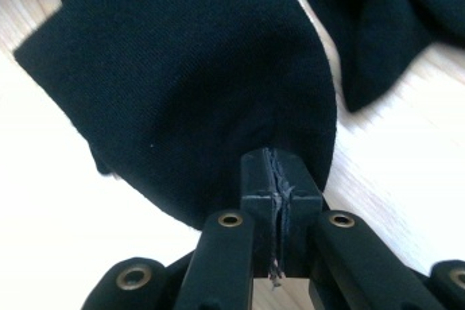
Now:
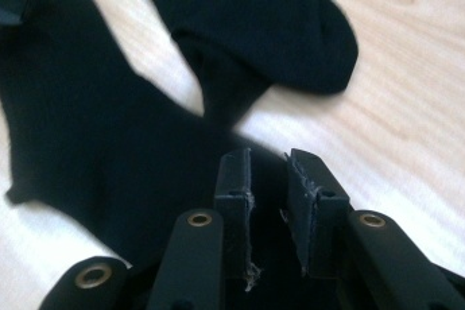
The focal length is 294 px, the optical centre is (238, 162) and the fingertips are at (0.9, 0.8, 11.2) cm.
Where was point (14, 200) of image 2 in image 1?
[102, 168]
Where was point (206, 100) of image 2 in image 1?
[346, 58]
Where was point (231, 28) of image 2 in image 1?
out of view
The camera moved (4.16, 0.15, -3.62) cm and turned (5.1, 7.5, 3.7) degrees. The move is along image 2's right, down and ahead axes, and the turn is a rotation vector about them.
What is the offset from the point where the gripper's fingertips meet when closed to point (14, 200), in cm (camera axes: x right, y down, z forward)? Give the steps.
Match in image 1: (102, 168)
Lens distortion: small
Corrected for the turn = (102, 168) rotated by (-5.1, -7.5, -3.7) degrees = (52, 207)
Disparity in x = 52 - 14 = 38 px
Pixels from centre = 52 - 238 = -186 px
Depth = (focal length * move right - pixels from centre * move ahead) / disparity = (294 * 4.16 - (-186) * (-3.62)) / 38 = (1223.04 - 673.32) / 38 = 549.72 / 38 = 14.5 cm
Right of the camera = (x - centre x) * depth / focal length = (14 - 238) * 14.5 / 294 = -11.0 cm
Down from the camera = (y - centre y) * depth / focal length = (200 - 162) * 14.5 / 294 = 1.9 cm
Offset = (right, down, depth) - fingertips = (-11.0, 1.9, 14.5) - (0.9, 0.8, 11.2) = (-11.9, 1.1, 3.3) cm
Is that point where the fingertips would close? no
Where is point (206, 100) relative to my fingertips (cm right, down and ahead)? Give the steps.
Match in image 1: (346, 58)
Lens distortion: small
Corrected for the turn = (346, 58) rotated by (-5.1, -7.5, -3.7) degrees = (296, 85)
Disparity in x = 296 - 206 = 90 px
Pixels from centre = 296 - 238 = 58 px
Depth = (focal length * move right - pixels from centre * move ahead) / disparity = (294 * 4.16 - 58 * (-3.62)) / 90 = (1223.04 - (-209.96)) / 90 = 1433 / 90 = 15.9 cm
Right of the camera = (x - centre x) * depth / focal length = (206 - 238) * 15.9 / 294 = -1.7 cm
Down from the camera = (y - centre y) * depth / focal length = (100 - 162) * 15.9 / 294 = -3.4 cm
Offset = (right, down, depth) - fingertips = (-1.7, -3.4, 15.9) - (0.9, 0.8, 11.2) = (-2.6, -4.2, 4.7) cm
Is that point where the fingertips would close? no
